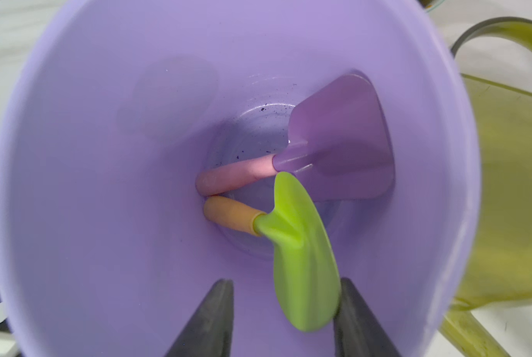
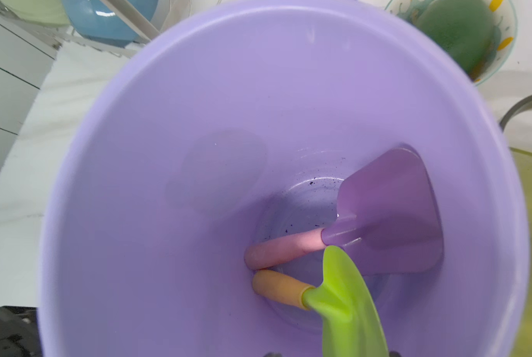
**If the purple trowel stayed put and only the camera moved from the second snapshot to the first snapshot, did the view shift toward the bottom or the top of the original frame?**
the bottom

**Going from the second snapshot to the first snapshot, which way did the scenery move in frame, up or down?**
up

